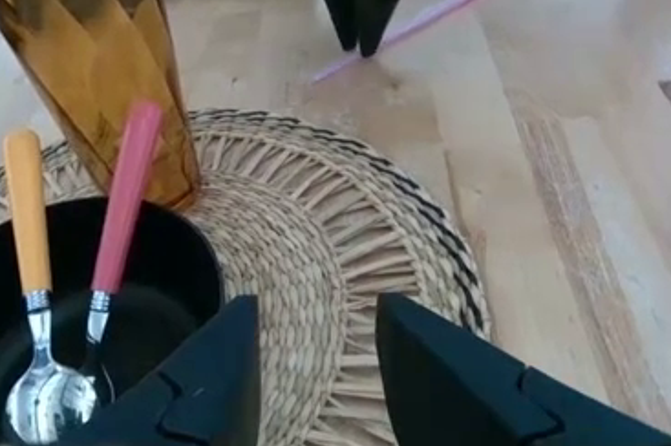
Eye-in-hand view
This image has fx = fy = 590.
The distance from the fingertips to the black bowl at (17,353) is 24 cm.
